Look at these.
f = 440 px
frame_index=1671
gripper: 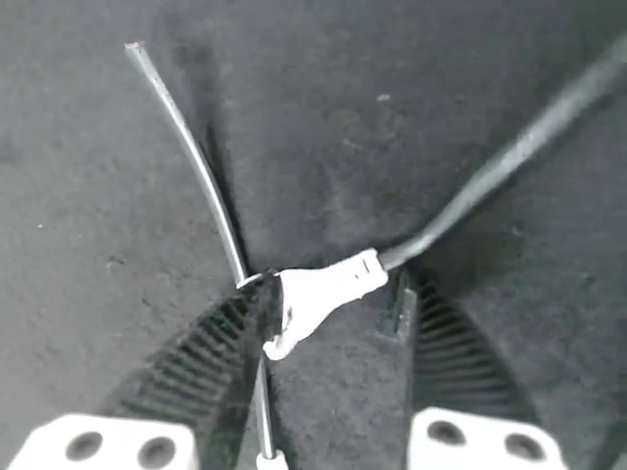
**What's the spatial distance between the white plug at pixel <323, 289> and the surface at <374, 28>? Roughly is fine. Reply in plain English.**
A string stretched from the white plug at pixel <323, 289> to the surface at <374, 28> would measure 63 millimeters.

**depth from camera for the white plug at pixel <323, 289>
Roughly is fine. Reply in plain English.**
The range from the camera to the white plug at pixel <323, 289> is 117 millimeters.

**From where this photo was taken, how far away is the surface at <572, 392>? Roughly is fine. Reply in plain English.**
From where the picture was taken, the surface at <572, 392> is about 112 millimeters away.

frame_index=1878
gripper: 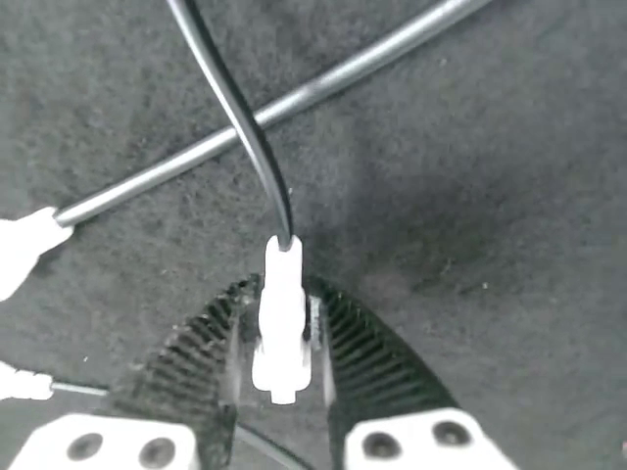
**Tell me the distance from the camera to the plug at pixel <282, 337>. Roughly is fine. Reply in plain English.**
In camera coordinates, the plug at pixel <282, 337> has a depth of 113 millimeters.

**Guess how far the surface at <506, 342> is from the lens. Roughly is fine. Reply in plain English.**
The camera sees the surface at <506, 342> at a depth of 141 millimeters.

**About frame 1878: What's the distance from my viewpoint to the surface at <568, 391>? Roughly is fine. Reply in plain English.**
Relative to the camera, the surface at <568, 391> sits at a depth of 151 millimeters.

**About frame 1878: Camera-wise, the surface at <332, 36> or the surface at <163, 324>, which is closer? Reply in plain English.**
For the surface at <332, 36> versus the surface at <163, 324>, closer to the camera is the surface at <332, 36>.

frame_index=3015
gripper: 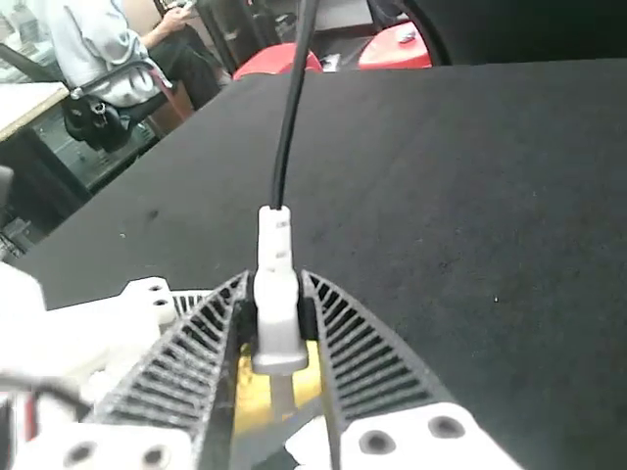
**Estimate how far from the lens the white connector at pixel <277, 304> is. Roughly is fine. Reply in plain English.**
From the lens, the white connector at pixel <277, 304> is about 123 millimeters away.

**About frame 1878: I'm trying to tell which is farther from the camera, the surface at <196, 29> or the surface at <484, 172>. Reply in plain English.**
Of the surface at <196, 29> and the surface at <484, 172>, the one sitting further away is the surface at <484, 172>.

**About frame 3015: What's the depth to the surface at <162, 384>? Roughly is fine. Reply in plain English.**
The surface at <162, 384> has a depth from the camera of 89 millimeters.

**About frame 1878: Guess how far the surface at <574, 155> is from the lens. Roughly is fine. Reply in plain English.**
The image puts the surface at <574, 155> at a depth of 102 millimeters.

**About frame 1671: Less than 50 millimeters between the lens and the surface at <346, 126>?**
nope

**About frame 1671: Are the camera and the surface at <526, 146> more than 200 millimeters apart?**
nope

